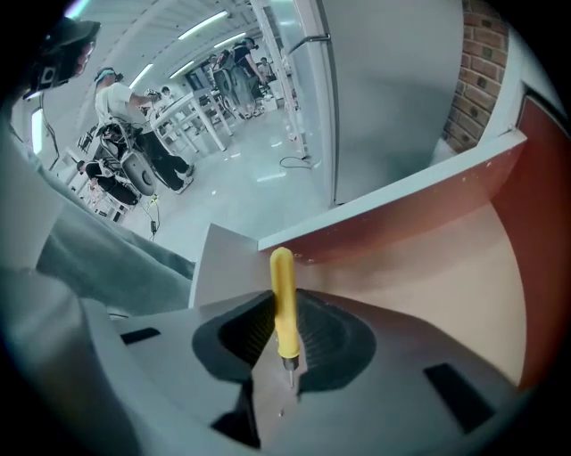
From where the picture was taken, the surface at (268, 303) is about 95 millimetres away.
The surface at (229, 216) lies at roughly 874 millimetres from the camera.
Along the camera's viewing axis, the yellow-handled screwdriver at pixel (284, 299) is 103 millimetres out.
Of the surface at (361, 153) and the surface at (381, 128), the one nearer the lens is the surface at (381, 128).
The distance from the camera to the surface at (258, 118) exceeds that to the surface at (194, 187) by 473 millimetres.
